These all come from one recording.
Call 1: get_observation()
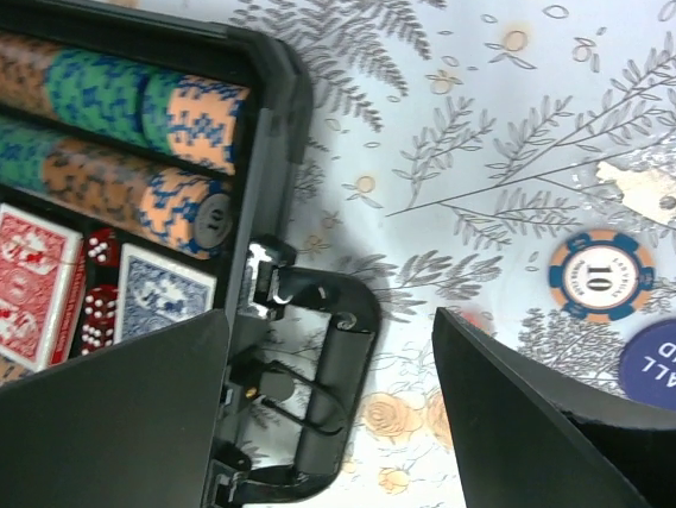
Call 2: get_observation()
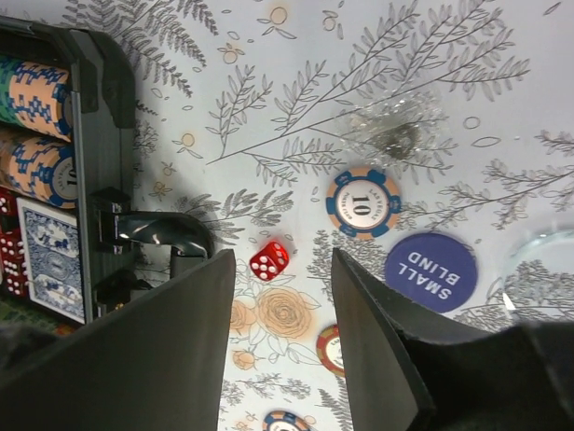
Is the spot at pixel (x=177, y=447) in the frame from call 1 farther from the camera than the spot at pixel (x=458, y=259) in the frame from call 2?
no
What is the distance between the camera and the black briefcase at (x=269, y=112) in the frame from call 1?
18.6 cm
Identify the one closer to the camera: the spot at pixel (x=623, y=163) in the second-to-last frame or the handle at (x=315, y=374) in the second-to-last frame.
the spot at pixel (x=623, y=163) in the second-to-last frame
